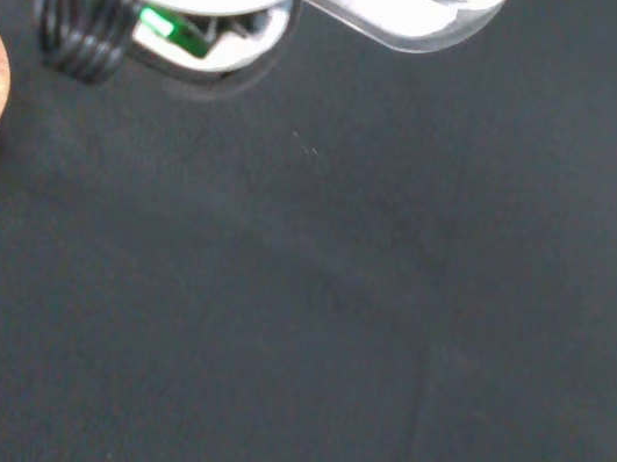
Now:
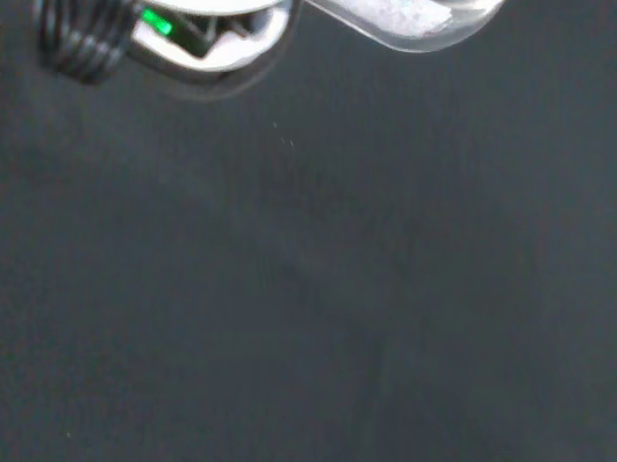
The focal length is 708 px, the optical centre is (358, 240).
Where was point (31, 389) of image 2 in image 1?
[77, 411]
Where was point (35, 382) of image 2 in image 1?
[80, 404]
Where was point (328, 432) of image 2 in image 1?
[381, 440]
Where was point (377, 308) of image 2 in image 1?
[421, 311]
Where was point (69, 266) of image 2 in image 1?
[106, 288]
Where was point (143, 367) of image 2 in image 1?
[187, 383]
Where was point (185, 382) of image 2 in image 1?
[230, 396]
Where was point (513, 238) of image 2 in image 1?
[560, 232]
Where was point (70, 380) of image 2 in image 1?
[115, 400]
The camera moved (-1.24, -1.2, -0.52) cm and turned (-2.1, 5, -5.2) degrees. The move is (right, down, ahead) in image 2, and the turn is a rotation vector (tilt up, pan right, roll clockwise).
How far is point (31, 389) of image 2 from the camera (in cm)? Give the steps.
Same point in image 1: (77, 411)
Lens distortion: small
Without the rotation = (77, 411) rotated by (2.1, -5, 5.2) degrees = (-9, 360)
Parallax in x = -9 − 31 = -40 px
Pixels from centre = -9 − 358 = -367 px
Depth = (focal length × move right − pixels from centre × move ahead) ÷ parallax = (708 × (-1.24) − (-367) × (-0.52)) ÷ (-40) = (-877.92 − 190.84) ÷ (-40) = -1068.76 ÷ (-40) = 26.7 cm
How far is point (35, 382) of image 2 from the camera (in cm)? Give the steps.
Same point in image 1: (80, 404)
Lens distortion: small
Without the rotation = (80, 404) rotated by (2.1, -5, 5.2) degrees = (-5, 353)
Parallax in x = -5 − 35 = -40 px
Pixels from centre = -5 − 358 = -363 px
Depth = (focal length × move right − pixels from centre × move ahead) ÷ parallax = (708 × (-1.24) − (-363) × (-0.52)) ÷ (-40) = (-877.92 − 188.76) ÷ (-40) = -1066.68 ÷ (-40) = 26.7 cm
